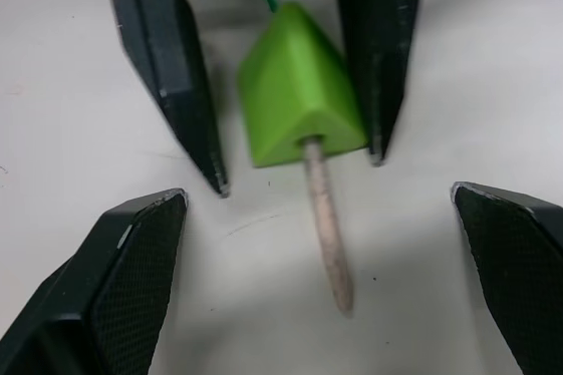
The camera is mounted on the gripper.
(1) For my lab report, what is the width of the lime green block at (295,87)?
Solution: The lime green block at (295,87) is approximately 29 mm in width.
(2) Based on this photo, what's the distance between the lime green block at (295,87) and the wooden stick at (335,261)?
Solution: The distance of the lime green block at (295,87) from the wooden stick at (335,261) is about 42 mm.
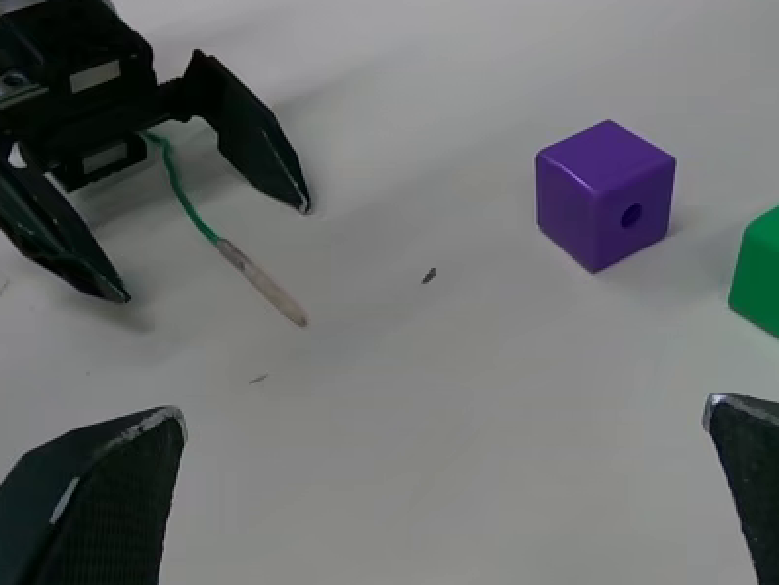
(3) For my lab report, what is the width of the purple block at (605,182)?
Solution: The purple block at (605,182) is approximately 41 mm in width.
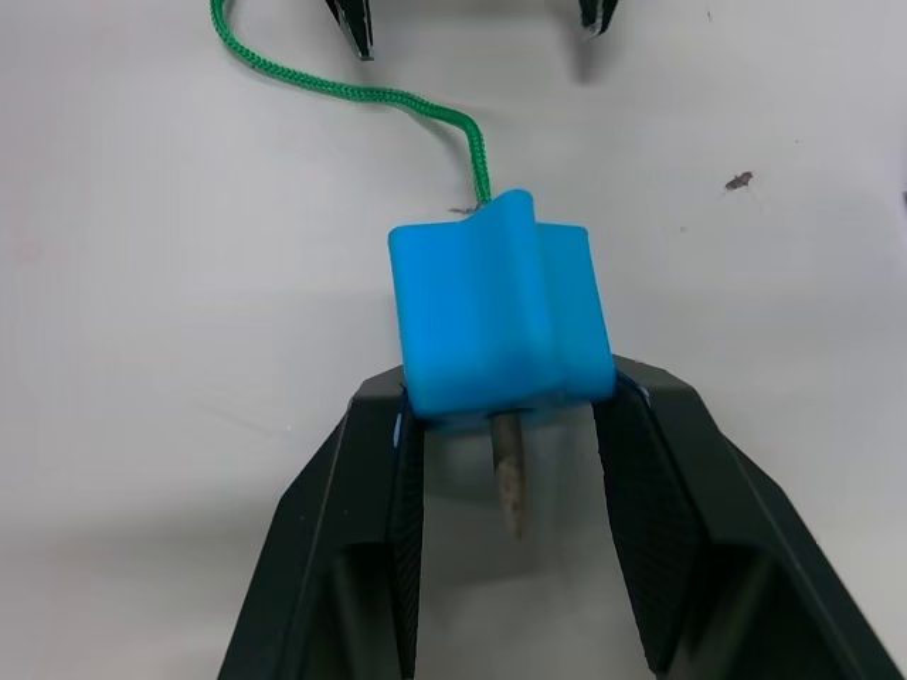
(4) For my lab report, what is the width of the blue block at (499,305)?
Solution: The blue block at (499,305) is approximately 30 mm in width.
